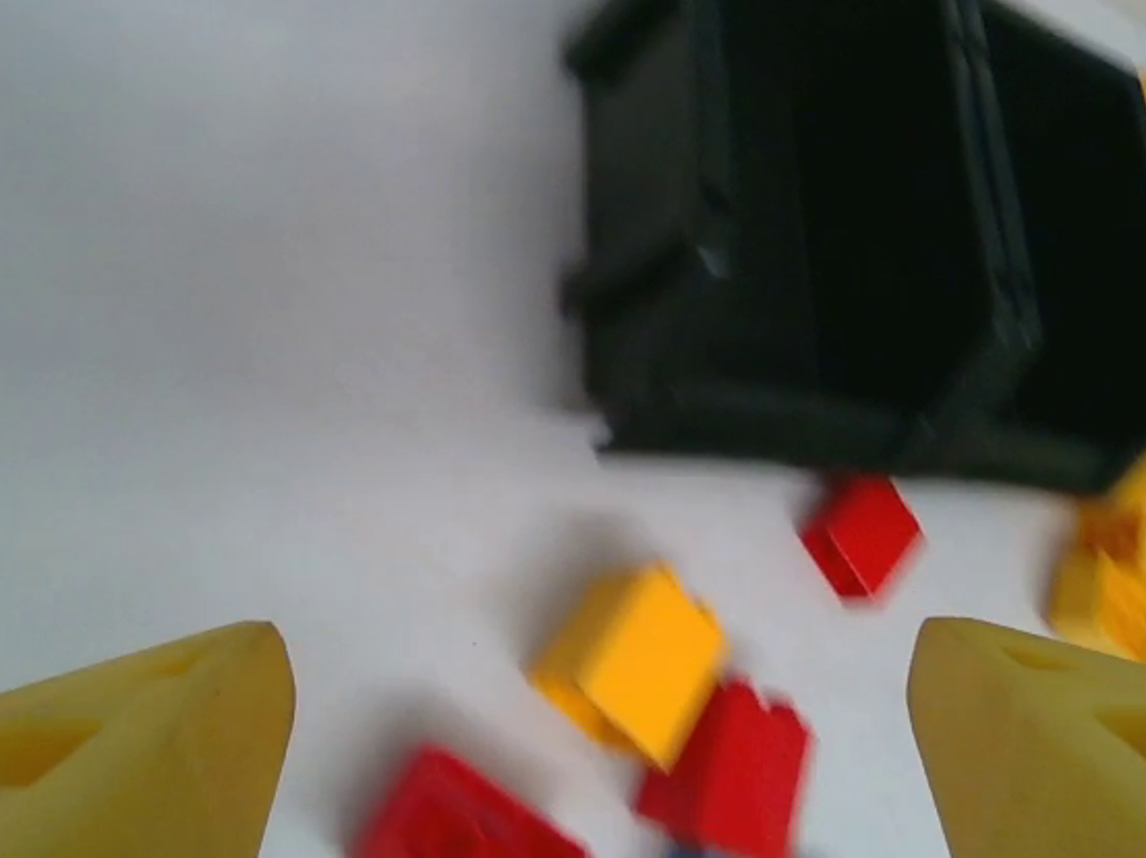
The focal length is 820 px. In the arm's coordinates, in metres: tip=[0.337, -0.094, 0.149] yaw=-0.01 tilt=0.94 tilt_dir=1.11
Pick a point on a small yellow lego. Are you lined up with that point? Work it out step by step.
Small yellow lego: pixel (633, 662)
Spot straight below the gripper: (328, 668)
Gap right in the image ≈ 0.069 m
Gap up in the image ≈ 0.002 m
Image right, in the arm's axes = (cos(yaw), sin(yaw)) = (cos(-0.01), sin(-0.01)) = (1.000, -0.010)
Image up, in the arm's axes = (-sin(yaw), cos(yaw)) = (0.010, 1.000)
Move = gap right * image right + gap up * image up = 0.069 * (1.000, -0.010) + 0.002 * (0.010, 1.000) = (0.069, 0.001) m
Target = tip + move = (0.337, -0.094) + (0.069, 0.001) = (0.406, -0.093) m
Length of the move = sqrt(0.069^2 + 0.001^2) = 0.069 m
Lined up (within 0.02 m)? 0.069 >= 0.02, so no
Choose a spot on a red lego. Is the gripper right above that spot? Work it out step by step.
Red lego: pixel (730, 790)
Spot straight below the gripper: (328, 668)
Gap right in the image ≈ 0.098 m
Gap up in the image ≈ -0.030 m
Image right, in the arm's axes = (cos(yaw), sin(yaw)) = (cos(-0.01), sin(-0.01)) = (1.000, -0.010)
Image up, in the arm's axes = (-sin(yaw), cos(yaw)) = (0.010, 1.000)
Move = gap right * image right + gap up * image up = 0.098 * (1.000, -0.010) + (-0.030) * (0.010, 1.000) = (0.098, -0.031) m
Target = tip + move = (0.337, -0.094) + (0.098, -0.031) = (0.435, -0.125) m
Length of the move = sqrt(0.098^2 + (-0.031)^2) = 0.103 m
Lined up (within 0.02 m)? 0.103 >= 0.02, so no
